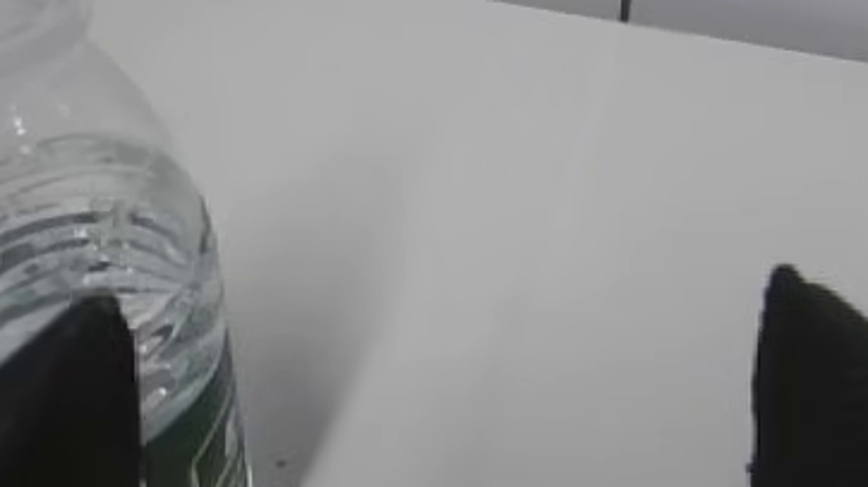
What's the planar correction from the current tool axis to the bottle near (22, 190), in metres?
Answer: 0.071 meters to the left; 0.022 meters down
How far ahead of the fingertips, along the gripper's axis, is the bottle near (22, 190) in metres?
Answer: About 0.079 meters
